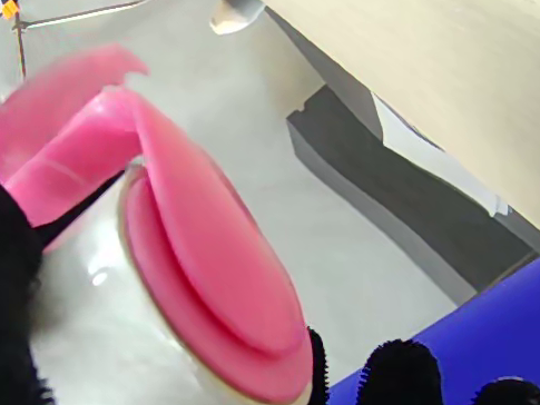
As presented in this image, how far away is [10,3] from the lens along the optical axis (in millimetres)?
923

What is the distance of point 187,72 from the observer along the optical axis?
0.861 meters

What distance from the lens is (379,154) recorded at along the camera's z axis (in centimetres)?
74.4

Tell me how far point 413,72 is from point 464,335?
0.281 metres

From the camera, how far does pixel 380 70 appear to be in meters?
0.565

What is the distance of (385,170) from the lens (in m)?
0.727

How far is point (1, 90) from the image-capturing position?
2.925ft

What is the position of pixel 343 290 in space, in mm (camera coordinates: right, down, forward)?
(78, 97, 660)

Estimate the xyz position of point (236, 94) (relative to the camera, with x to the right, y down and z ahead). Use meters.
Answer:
(-0.047, -0.140, 0.837)

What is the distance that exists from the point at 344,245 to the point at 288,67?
0.271m

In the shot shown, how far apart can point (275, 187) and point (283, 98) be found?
128 mm

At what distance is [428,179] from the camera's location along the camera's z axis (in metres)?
0.699

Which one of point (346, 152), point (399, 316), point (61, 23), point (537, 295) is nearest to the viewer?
point (537, 295)

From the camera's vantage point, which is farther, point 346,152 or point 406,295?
point 346,152

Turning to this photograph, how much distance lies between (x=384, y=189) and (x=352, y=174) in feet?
0.152

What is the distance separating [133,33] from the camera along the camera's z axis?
894 millimetres

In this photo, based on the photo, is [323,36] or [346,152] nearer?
[323,36]

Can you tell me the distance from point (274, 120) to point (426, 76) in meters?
0.347

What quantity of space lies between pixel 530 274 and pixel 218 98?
0.614 m

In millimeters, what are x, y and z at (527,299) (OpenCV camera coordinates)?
(109, 43, 269)

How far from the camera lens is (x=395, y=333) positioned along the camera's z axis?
0.606m

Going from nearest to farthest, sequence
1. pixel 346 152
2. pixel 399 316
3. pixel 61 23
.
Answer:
pixel 399 316, pixel 346 152, pixel 61 23
